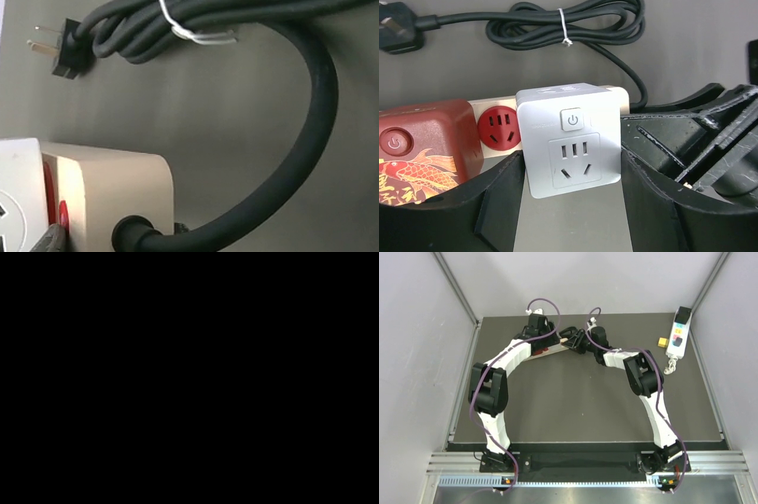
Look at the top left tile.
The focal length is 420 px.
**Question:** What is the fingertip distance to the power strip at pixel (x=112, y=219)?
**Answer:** My estimate: 28mm.

